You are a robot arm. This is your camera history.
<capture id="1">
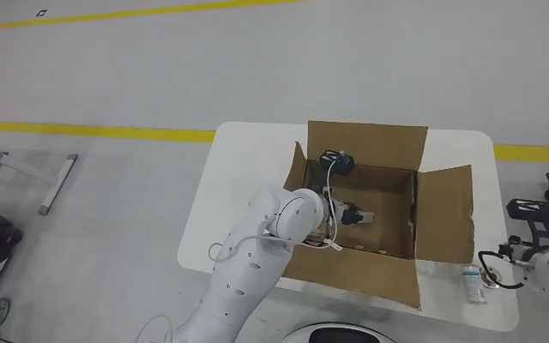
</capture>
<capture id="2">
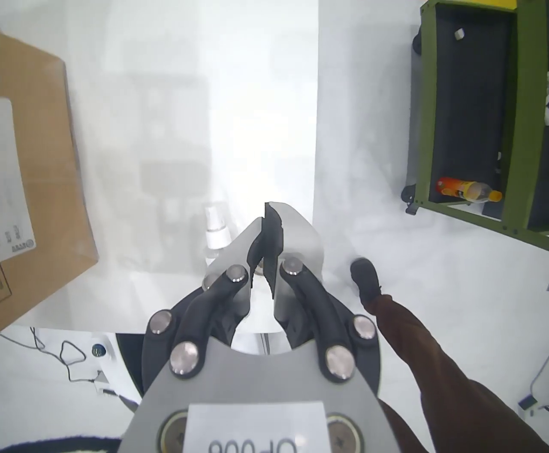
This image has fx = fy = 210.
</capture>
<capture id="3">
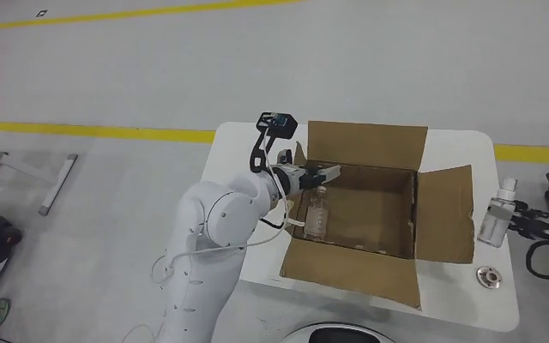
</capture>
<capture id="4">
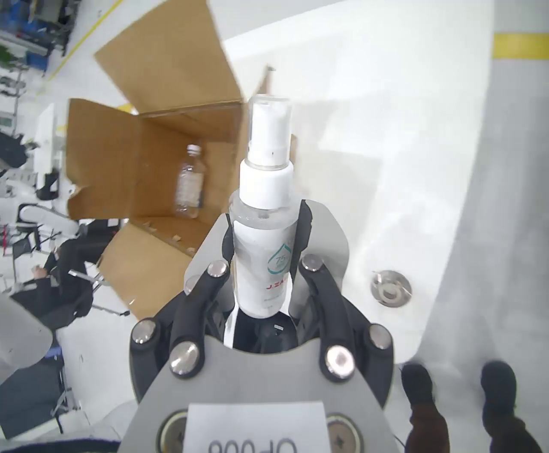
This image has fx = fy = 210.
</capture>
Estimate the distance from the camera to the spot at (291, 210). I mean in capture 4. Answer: 10.6 cm
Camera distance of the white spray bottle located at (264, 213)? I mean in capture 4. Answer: 9.9 cm
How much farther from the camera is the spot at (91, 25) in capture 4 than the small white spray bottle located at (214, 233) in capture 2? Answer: 254.9 cm
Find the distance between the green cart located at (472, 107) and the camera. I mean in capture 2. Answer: 64.1 cm
